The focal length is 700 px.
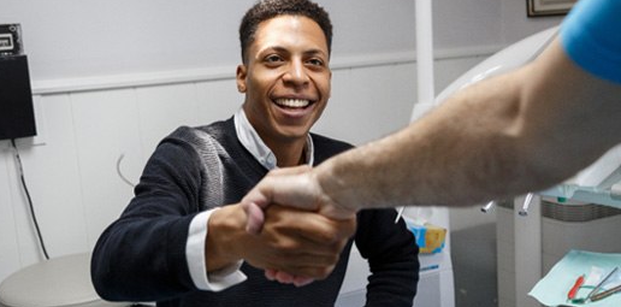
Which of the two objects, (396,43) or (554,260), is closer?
(554,260)

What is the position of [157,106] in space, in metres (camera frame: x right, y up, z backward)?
(-0.49, 0.15, -2.22)

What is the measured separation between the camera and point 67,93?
209cm

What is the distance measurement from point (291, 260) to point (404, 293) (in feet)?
2.04

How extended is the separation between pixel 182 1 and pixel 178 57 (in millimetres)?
178

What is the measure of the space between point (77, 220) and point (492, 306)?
5.55 ft

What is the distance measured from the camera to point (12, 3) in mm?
2011

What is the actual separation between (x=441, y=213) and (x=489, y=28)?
1.25 metres

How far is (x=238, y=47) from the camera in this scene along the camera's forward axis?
92.5 inches

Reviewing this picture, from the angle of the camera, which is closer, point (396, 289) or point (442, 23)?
point (396, 289)

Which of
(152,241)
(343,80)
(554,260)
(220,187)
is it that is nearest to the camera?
(152,241)

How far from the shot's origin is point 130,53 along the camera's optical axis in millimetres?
2181

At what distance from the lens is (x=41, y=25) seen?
2.05 meters

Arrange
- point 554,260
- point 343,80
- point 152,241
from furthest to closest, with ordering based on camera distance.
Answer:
point 343,80, point 554,260, point 152,241

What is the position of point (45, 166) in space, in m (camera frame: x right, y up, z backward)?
(-0.80, -0.04, -2.09)

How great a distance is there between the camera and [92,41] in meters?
2.12

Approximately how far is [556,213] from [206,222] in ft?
4.31

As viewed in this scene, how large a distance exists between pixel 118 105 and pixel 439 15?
4.38 feet

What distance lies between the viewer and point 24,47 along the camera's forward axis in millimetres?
2030

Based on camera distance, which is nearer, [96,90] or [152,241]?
[152,241]

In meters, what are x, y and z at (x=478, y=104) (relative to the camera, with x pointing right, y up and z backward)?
(0.17, 0.05, -0.71)

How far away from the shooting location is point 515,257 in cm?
212

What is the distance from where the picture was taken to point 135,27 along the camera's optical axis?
2.18m
